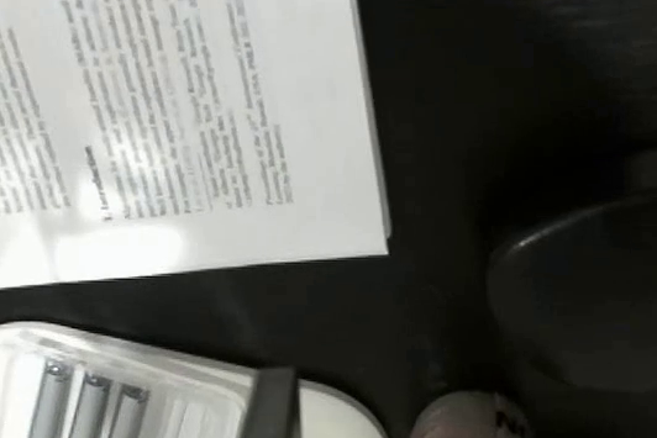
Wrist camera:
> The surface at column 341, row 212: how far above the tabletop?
It's 0mm up.
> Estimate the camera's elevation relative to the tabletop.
It's 286mm up.
